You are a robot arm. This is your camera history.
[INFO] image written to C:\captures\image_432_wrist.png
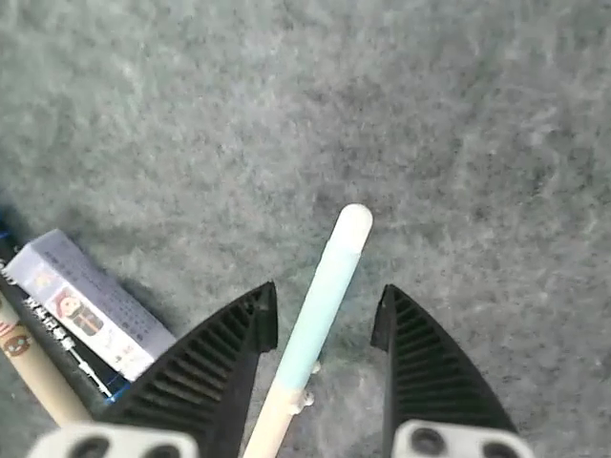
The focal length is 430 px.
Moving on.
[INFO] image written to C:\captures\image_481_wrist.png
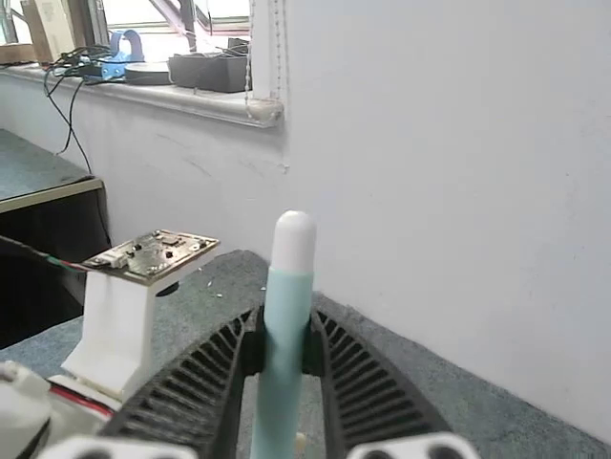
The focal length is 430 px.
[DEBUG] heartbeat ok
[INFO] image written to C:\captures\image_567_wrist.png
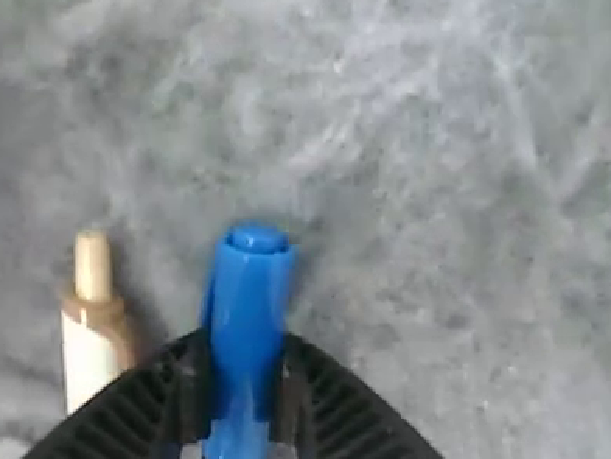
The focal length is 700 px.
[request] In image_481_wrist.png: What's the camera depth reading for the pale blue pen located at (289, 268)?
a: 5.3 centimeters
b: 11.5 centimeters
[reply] b
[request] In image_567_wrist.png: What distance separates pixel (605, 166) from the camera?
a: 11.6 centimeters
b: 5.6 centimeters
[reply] a
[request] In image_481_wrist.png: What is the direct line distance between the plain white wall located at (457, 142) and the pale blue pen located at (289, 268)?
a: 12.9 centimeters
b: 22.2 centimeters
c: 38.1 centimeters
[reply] c
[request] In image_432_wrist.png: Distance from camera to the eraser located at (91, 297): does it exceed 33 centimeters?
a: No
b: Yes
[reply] a
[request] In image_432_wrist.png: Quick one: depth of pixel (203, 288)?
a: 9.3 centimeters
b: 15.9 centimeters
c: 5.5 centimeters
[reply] b
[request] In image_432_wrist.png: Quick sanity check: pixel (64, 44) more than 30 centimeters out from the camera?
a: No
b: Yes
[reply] a
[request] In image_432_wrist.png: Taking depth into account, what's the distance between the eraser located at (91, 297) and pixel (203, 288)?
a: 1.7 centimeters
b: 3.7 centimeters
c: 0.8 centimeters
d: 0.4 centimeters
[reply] b
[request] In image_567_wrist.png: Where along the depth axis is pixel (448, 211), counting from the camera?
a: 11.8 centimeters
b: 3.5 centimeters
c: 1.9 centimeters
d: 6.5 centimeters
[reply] a
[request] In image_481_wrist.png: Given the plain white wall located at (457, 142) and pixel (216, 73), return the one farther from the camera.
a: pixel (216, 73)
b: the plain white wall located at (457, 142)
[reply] a
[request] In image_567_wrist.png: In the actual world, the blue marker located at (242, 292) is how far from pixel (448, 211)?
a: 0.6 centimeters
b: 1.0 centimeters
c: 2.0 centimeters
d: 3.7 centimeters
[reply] d
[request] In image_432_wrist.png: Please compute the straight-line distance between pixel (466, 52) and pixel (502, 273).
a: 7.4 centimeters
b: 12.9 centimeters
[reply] a
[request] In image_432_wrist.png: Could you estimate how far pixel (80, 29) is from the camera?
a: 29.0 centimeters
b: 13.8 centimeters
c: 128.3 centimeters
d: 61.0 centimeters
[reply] b
